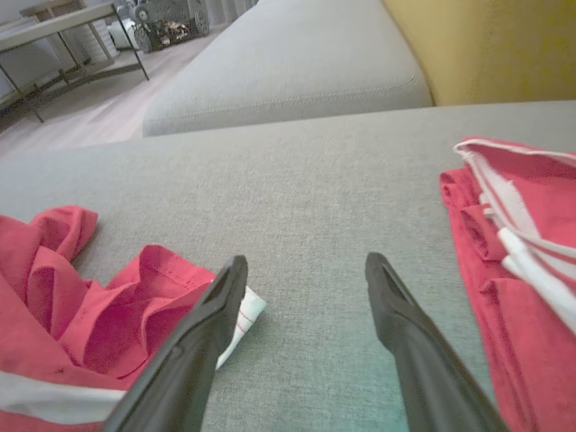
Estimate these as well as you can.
the red garment at (572, 258) camera range (centimeters):
11.8
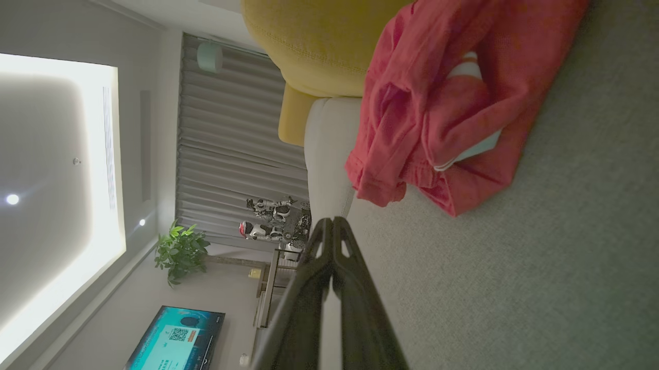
the garment at (448, 113) camera range (centimeters):
13.4
